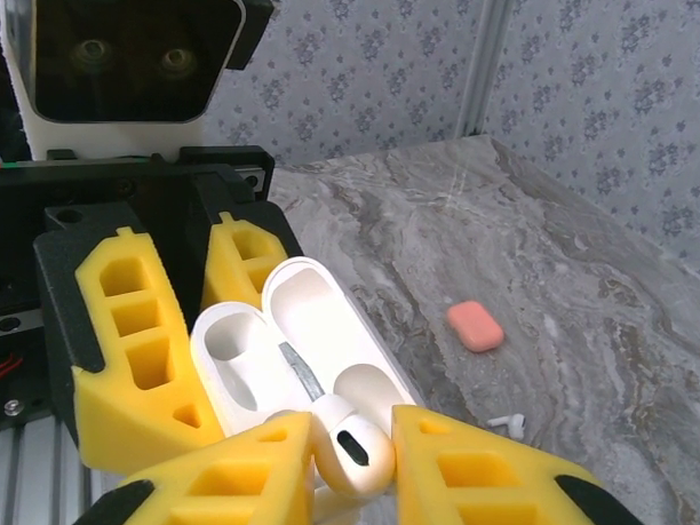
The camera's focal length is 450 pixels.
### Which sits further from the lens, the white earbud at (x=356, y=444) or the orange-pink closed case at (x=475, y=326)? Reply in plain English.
When the orange-pink closed case at (x=475, y=326) and the white earbud at (x=356, y=444) are compared by camera distance, the farther is the orange-pink closed case.

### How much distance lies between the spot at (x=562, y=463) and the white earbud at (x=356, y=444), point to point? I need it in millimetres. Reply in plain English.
The segment joining the spot at (x=562, y=463) and the white earbud at (x=356, y=444) has a length of 36 mm.

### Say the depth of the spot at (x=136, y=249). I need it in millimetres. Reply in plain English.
The z-distance from the camera to the spot at (x=136, y=249) is 113 mm.

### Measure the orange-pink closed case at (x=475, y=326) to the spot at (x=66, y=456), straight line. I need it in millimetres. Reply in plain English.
The 3D distance between the orange-pink closed case at (x=475, y=326) and the spot at (x=66, y=456) comes to 380 mm.

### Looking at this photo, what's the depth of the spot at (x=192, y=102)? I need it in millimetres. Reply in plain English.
Measured from the camera, the spot at (x=192, y=102) is 120 mm away.

